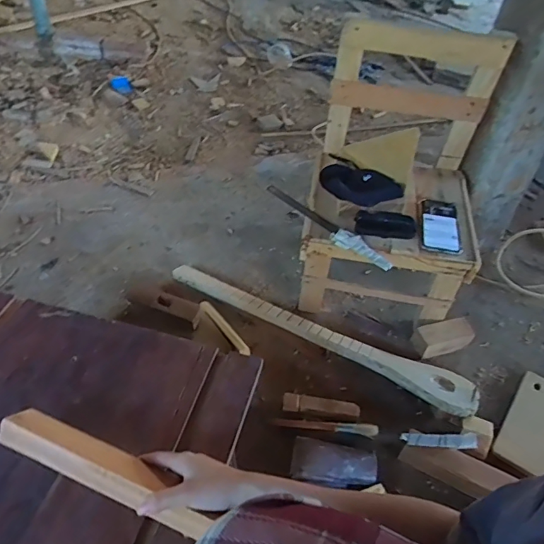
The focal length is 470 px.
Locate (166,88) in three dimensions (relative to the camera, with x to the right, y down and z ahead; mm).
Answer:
(-409, -713, 1834)

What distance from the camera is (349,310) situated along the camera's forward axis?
41.65 inches

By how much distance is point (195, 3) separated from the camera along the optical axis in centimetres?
257.2

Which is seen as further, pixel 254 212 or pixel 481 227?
pixel 254 212

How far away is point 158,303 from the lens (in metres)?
0.985

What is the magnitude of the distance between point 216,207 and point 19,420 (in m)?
0.807

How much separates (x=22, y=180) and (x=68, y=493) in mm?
1043

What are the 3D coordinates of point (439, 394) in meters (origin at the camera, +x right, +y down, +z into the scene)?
(0.308, 0.226, 0.866)

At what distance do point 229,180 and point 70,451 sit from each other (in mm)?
967

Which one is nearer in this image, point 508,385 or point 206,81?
point 508,385

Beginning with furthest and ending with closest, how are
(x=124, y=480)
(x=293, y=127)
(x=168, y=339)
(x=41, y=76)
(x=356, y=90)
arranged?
(x=41, y=76), (x=293, y=127), (x=356, y=90), (x=168, y=339), (x=124, y=480)

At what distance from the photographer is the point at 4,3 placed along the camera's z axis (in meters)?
2.192

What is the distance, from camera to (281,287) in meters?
1.100

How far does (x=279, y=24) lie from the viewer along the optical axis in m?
2.592

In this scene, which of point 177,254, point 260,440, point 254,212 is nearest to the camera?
point 260,440

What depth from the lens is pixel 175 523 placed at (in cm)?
51.7

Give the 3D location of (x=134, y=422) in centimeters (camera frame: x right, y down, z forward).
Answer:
(-18.7, 20.5, 64.2)

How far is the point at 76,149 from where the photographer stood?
1.477m

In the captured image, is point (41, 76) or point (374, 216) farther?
point (41, 76)

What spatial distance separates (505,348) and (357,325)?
32.5 centimetres

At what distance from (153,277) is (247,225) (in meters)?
0.306

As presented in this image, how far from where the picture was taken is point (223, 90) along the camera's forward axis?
1850 mm

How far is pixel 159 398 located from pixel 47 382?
0.163 metres
